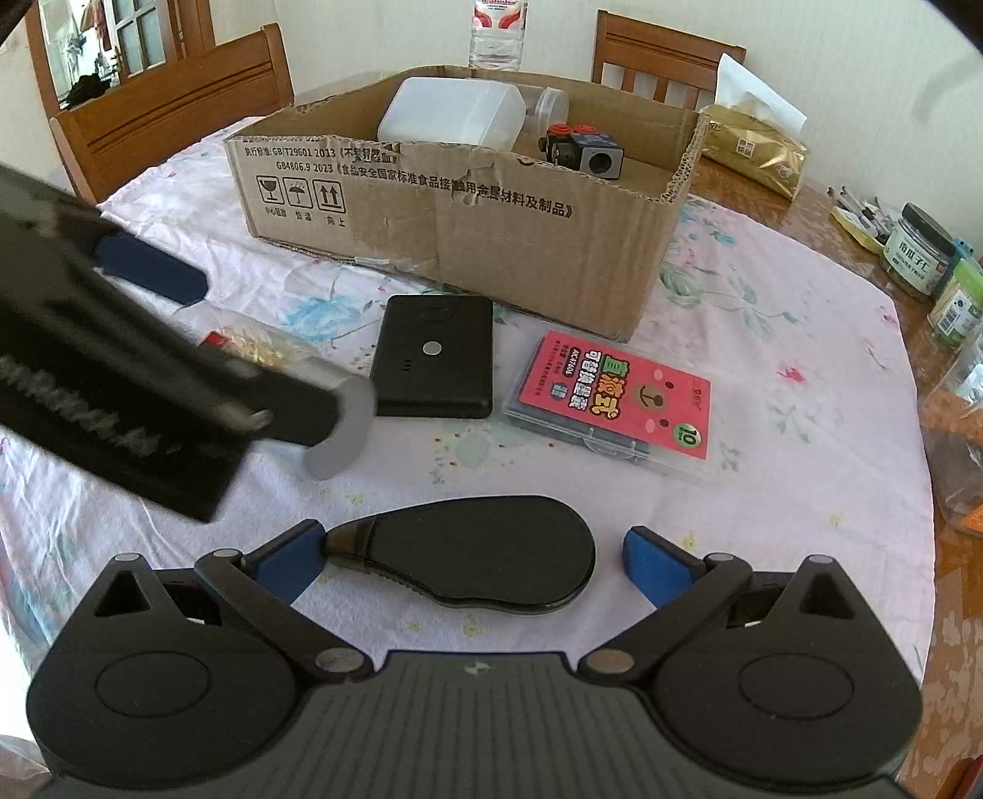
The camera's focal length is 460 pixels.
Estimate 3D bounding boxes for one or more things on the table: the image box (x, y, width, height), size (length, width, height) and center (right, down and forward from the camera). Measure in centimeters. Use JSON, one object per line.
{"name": "black oval case", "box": [326, 496, 269, 118], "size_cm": [8.2, 3.5, 1.7], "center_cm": [-0.9, 4.7, 13.7]}

